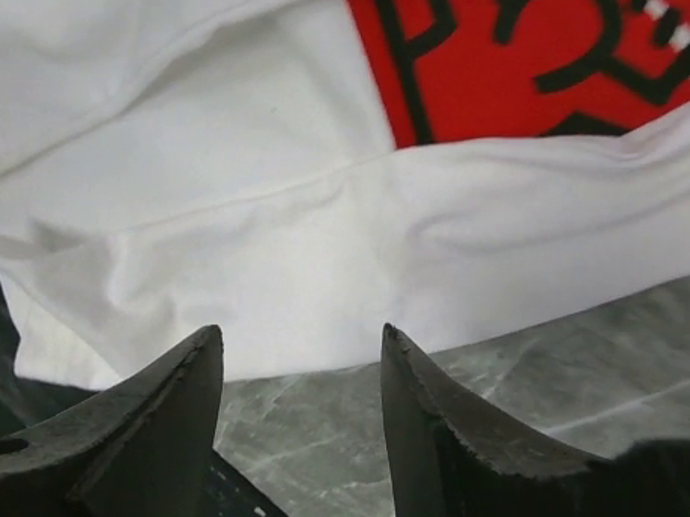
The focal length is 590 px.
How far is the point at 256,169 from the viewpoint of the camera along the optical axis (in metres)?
0.243

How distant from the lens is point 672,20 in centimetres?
19.3

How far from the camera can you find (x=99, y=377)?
0.283m

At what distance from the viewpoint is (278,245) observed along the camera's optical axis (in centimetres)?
24.8

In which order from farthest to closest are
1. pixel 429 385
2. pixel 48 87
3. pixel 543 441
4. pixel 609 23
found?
pixel 48 87 > pixel 609 23 > pixel 429 385 > pixel 543 441

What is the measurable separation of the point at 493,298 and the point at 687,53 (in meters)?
0.104

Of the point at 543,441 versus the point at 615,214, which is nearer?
the point at 543,441

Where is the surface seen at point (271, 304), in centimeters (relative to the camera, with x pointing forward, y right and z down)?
(25.6, -3.2, 2.0)

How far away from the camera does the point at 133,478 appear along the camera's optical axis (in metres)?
0.080

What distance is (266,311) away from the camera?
25.7 cm

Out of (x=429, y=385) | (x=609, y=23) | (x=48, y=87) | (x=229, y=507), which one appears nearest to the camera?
(x=429, y=385)

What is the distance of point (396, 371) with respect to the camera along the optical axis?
0.117 metres

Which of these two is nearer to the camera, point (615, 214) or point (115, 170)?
point (615, 214)

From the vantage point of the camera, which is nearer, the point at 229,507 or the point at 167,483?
the point at 167,483

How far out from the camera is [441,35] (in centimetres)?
21.2

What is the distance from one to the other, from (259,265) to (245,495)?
12.0 centimetres

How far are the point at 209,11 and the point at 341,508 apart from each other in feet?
0.743

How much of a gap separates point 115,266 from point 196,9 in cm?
12.1

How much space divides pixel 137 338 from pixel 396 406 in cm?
19.5

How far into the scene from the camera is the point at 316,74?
22.7cm

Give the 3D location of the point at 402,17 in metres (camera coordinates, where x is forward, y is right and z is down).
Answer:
(0.214, 0.020, -0.086)

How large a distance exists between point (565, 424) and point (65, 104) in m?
0.255

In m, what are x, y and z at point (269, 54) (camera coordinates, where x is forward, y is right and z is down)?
(0.230, -0.029, -0.079)
